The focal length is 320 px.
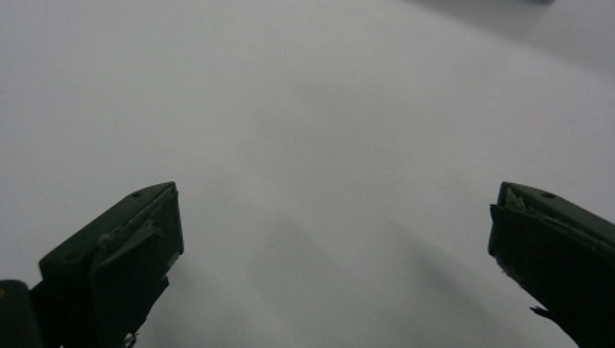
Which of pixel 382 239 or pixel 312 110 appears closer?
pixel 382 239

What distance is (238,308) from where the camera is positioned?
0.378 ft

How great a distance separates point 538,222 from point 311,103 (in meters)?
0.113

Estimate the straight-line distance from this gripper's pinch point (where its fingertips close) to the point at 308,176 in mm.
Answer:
30

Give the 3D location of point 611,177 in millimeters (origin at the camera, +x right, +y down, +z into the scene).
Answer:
(129, 1, 132)

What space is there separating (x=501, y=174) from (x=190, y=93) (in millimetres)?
156

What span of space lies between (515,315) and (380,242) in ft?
0.169

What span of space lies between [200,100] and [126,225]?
4.39 inches

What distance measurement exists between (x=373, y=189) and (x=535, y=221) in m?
0.068

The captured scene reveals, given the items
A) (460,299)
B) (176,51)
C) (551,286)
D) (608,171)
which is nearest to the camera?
(551,286)

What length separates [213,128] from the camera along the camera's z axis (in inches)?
6.14

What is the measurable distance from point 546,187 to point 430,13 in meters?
0.122

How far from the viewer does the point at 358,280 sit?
0.386 ft

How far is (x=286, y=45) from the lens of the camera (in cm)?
18.2

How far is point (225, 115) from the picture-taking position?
15.9 centimetres

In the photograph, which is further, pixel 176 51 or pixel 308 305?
pixel 176 51

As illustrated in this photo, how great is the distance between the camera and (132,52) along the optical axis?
0.185 metres

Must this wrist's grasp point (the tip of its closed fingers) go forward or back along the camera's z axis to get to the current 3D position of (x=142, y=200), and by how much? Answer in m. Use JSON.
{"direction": "back", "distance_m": 0.036}

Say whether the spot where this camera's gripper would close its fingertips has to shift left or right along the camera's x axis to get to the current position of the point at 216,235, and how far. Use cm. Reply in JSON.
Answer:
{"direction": "left", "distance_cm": 4.6}

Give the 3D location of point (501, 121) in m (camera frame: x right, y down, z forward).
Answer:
(0.093, -0.026, 0.150)

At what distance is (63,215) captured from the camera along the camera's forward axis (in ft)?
0.449

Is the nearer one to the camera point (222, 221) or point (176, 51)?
point (222, 221)

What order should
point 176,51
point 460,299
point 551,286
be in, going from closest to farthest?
point 551,286 < point 460,299 < point 176,51

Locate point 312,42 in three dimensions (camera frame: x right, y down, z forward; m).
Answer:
(0.004, -0.077, 0.182)

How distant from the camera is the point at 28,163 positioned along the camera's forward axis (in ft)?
0.495

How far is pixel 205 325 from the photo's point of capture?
11.3 centimetres

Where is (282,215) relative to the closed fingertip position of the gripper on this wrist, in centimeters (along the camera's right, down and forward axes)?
(-1.9, 0.9, 1.9)
